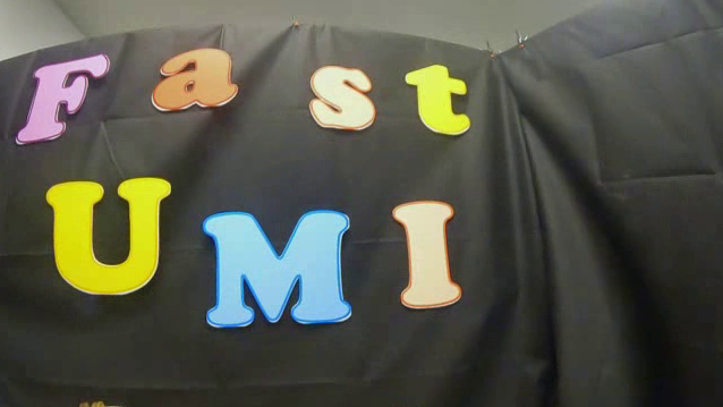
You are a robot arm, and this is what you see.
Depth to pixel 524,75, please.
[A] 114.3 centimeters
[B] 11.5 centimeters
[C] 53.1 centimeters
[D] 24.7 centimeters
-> A
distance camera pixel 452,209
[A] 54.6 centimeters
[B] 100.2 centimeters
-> B
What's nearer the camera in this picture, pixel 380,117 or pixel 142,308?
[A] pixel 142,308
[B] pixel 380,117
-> A
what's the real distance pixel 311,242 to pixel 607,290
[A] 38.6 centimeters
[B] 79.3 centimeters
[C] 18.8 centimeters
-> B
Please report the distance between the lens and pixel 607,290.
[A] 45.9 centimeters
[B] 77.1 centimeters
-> B
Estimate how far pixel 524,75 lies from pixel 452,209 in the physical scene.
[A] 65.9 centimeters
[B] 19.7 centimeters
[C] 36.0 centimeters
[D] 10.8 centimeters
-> A
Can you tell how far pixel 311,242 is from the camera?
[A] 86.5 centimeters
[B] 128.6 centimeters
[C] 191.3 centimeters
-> A
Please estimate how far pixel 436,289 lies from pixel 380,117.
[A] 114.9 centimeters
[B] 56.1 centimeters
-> B
